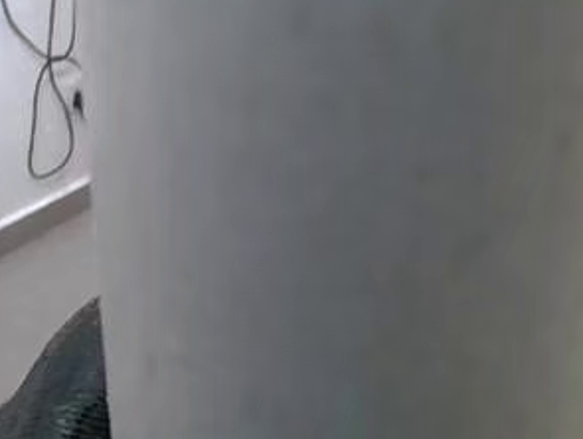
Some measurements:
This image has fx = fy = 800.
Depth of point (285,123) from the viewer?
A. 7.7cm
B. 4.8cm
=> B.
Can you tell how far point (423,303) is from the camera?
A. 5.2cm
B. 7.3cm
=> A.
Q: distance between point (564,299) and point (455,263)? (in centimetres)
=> 0.8cm
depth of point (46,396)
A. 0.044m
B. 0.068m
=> B.
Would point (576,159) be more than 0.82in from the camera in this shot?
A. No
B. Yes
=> B.
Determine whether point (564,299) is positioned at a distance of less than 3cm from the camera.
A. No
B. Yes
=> A.
